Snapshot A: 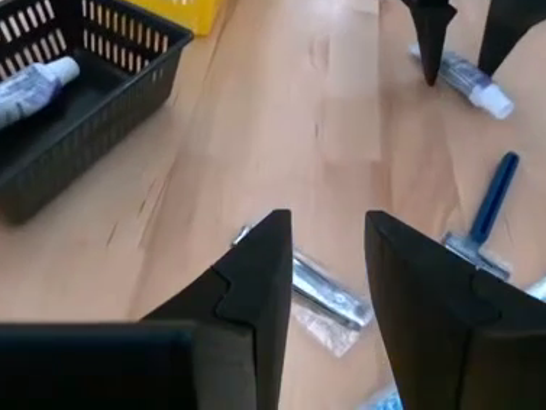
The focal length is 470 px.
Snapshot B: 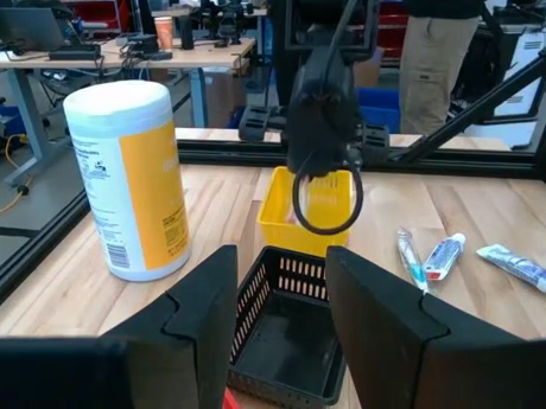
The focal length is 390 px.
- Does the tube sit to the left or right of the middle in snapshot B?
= right
